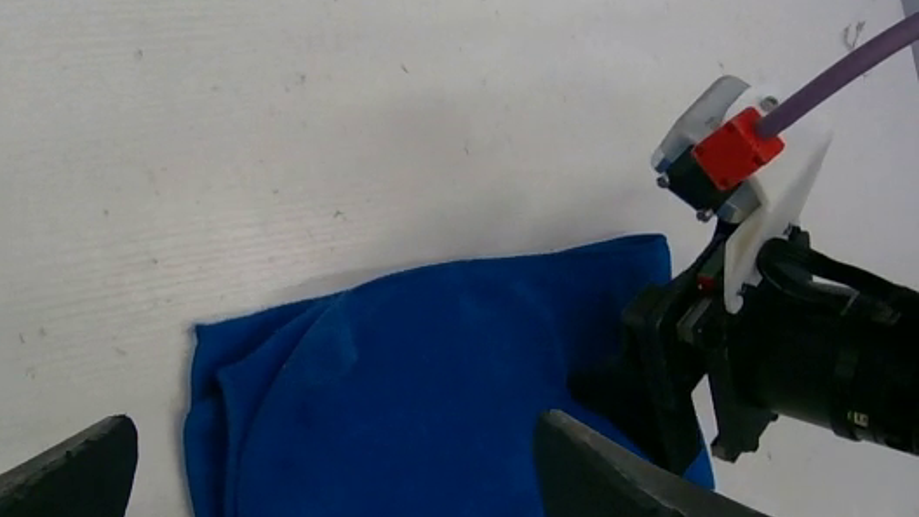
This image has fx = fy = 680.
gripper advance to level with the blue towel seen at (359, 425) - 0.088 m
